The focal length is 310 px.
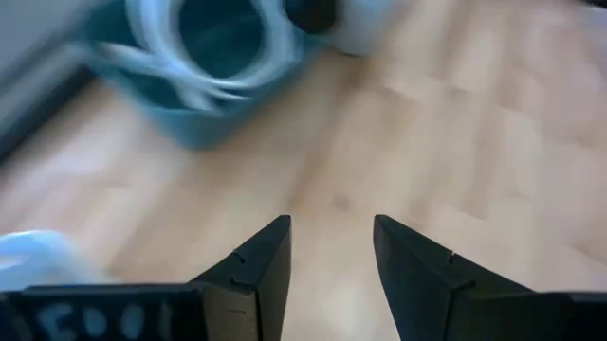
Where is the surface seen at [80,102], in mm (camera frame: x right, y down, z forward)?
(-224, -70, 302)

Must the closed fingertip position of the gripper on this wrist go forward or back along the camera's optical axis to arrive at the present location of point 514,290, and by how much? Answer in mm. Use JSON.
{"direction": "back", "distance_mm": 53}

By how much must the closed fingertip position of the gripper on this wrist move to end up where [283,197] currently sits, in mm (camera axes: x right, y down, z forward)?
(-31, 3, 171)

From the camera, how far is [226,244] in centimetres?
25.7

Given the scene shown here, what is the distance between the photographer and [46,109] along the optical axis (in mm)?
282

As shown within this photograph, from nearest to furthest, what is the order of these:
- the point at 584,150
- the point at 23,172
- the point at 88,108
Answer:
the point at 23,172
the point at 88,108
the point at 584,150

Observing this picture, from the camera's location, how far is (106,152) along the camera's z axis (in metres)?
0.28

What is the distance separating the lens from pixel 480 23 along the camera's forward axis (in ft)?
1.37

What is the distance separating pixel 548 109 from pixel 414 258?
1.309 ft

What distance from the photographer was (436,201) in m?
0.29

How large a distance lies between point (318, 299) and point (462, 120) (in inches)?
9.76

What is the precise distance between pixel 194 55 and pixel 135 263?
0.714 feet

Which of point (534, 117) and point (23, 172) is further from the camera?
point (534, 117)

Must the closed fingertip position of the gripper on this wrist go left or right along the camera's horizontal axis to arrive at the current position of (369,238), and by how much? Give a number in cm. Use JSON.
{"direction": "right", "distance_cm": 4.6}

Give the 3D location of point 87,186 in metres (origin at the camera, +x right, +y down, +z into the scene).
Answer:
(-0.192, 0.011, 0.267)

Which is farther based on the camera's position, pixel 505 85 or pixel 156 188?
pixel 505 85

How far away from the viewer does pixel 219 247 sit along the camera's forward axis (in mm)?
255

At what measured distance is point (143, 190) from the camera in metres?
0.27

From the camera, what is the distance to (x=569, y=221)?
0.979ft

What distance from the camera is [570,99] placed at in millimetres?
370

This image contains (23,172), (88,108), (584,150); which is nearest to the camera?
(23,172)

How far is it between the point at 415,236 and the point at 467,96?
0.33 metres

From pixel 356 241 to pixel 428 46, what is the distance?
0.27m

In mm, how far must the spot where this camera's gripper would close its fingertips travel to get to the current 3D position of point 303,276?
157

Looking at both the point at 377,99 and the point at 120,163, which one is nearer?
the point at 120,163

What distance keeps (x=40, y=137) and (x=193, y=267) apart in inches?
7.59

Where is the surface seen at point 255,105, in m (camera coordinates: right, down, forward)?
(-0.049, -0.065, 0.295)
